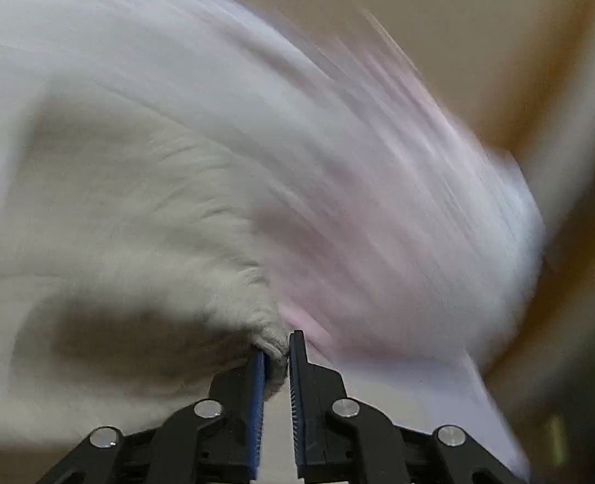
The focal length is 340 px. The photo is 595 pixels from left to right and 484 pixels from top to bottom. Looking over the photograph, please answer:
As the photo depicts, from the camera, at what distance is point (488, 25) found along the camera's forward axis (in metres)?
0.45

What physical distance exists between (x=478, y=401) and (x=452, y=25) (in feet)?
2.10

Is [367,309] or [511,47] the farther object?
[511,47]

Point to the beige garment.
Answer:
[127,230]

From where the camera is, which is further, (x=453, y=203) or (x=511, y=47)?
(x=511, y=47)

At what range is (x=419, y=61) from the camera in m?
0.47

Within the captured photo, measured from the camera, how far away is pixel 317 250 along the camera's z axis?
37.7 centimetres

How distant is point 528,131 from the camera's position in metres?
0.60

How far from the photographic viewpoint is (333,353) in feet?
1.34

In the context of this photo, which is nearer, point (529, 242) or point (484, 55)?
point (529, 242)

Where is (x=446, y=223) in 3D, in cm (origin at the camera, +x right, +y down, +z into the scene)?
(18.4, -2.4, 38.8)

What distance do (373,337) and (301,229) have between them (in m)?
0.17

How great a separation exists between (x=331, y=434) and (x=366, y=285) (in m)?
0.33

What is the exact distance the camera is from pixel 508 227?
0.40 metres

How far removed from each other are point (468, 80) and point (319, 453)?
63.8 centimetres

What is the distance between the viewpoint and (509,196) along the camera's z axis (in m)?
0.41

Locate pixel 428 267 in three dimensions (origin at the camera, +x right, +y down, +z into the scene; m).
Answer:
(0.159, 0.030, 0.390)

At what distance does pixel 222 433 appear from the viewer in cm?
6.5
